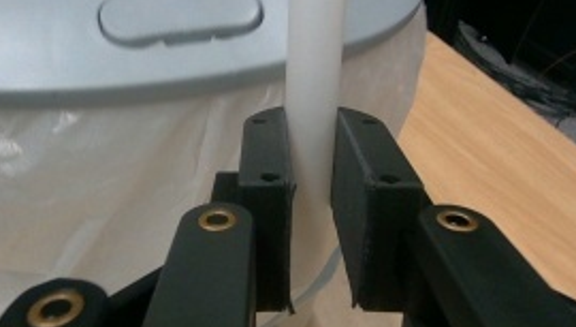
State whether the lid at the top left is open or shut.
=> Shut.
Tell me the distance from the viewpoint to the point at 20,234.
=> 0.126 m.
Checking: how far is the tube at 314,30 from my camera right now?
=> 0.090 m.
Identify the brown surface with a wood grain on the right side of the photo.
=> It looks like a wooden tabletop or floor.
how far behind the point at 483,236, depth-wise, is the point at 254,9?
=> 0.048 m.
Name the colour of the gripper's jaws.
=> Black.
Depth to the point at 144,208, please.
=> 0.126 m.
